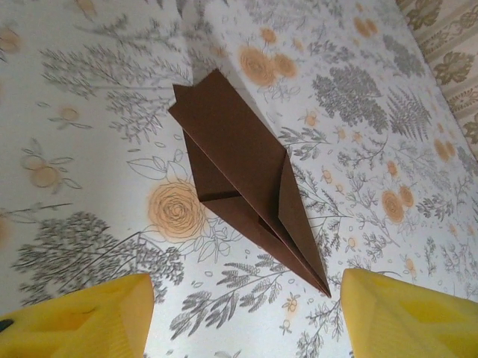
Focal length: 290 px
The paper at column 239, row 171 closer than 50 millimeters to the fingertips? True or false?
False
